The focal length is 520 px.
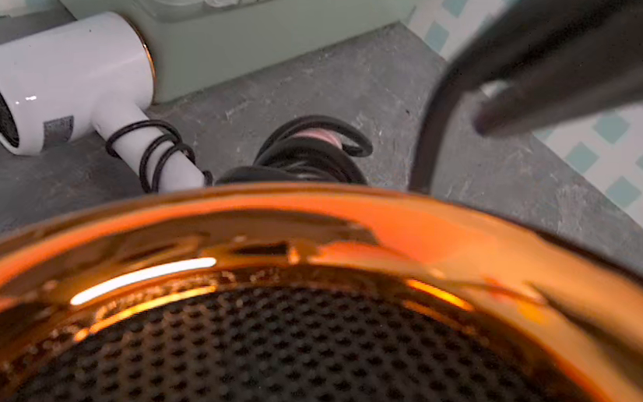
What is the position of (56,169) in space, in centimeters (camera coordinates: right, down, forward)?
(-20.3, -2.2, 38.5)

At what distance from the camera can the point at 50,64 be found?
356mm

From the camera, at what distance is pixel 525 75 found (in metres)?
0.099

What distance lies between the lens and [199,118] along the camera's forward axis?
47.3 centimetres

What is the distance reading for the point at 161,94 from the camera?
0.444m

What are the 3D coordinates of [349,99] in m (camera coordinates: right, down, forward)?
(0.028, -0.099, 0.570)

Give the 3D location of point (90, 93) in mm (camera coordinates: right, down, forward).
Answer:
(-168, -72, 371)

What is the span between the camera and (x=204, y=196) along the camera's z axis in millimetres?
72

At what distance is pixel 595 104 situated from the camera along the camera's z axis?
9.3 cm

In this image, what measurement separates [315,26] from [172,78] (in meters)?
0.178

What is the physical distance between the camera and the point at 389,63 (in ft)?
2.104

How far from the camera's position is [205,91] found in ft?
1.628

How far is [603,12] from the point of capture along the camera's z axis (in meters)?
0.087

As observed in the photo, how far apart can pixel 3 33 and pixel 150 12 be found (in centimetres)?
17.4

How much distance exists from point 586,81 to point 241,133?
1.340 ft
